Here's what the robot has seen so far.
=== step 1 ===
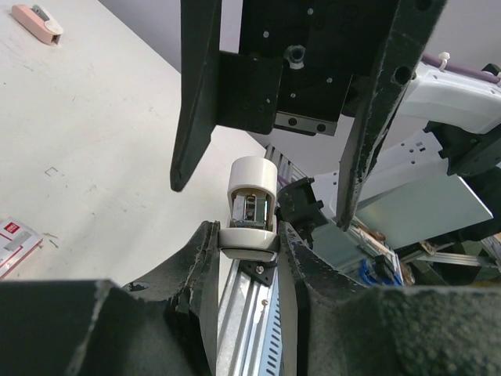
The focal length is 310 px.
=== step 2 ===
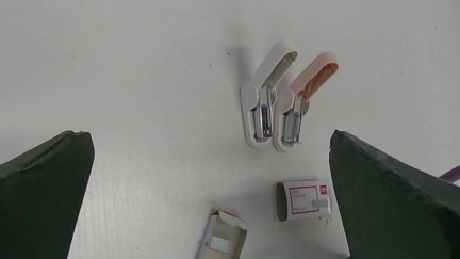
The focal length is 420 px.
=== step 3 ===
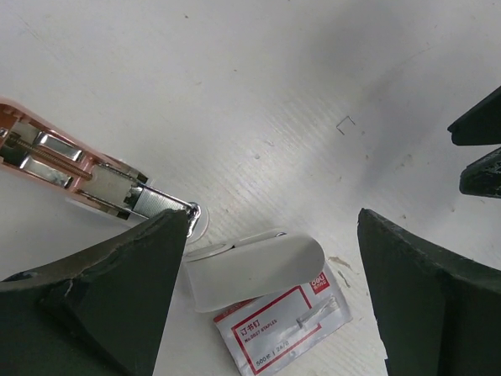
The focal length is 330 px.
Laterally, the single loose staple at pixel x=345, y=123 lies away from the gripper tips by forty-nine millimetres right.
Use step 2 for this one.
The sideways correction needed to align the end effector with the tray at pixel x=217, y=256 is nine millimetres right.
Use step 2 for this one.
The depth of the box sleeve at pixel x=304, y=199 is four hundred thirty-three millimetres.
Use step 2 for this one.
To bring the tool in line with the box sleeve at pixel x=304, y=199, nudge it right.
